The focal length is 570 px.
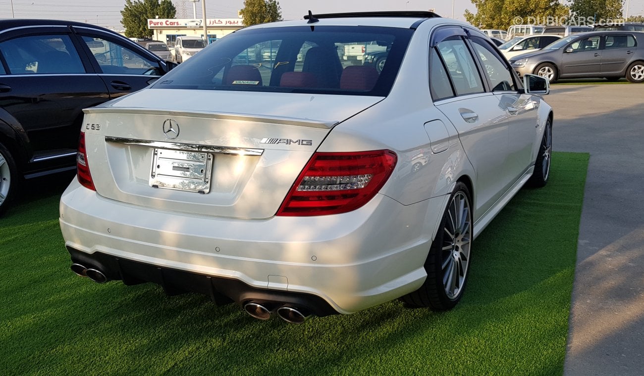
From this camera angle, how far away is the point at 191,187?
99.9 inches

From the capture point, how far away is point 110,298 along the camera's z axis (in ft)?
11.1

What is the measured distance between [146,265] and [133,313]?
2.39 feet

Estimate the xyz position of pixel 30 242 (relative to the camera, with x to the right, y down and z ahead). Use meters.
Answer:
(-2.21, 0.42, 4.36)

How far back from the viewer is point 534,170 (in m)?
5.66

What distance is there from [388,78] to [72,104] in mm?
3715

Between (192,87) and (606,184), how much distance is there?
4699 millimetres

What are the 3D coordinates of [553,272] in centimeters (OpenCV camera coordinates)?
(147, 54, 366)

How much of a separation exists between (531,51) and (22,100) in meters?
19.0

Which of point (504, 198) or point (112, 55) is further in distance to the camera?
point (112, 55)

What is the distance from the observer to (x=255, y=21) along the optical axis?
66.3 meters

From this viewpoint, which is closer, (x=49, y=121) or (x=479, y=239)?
(x=479, y=239)

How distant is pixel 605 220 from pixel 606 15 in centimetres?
5974

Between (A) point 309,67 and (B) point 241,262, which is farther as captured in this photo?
(A) point 309,67

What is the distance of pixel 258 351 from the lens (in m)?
2.81

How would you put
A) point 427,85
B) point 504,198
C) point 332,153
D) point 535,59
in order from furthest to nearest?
point 535,59 → point 504,198 → point 427,85 → point 332,153

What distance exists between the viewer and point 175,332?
2984mm

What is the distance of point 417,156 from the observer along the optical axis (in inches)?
102

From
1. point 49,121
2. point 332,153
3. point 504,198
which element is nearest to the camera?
point 332,153

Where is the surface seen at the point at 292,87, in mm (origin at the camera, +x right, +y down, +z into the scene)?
(-153, -513, 2924)

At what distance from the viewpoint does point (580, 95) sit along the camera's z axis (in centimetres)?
1511

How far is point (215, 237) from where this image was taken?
2.43m

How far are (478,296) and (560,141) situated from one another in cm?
608
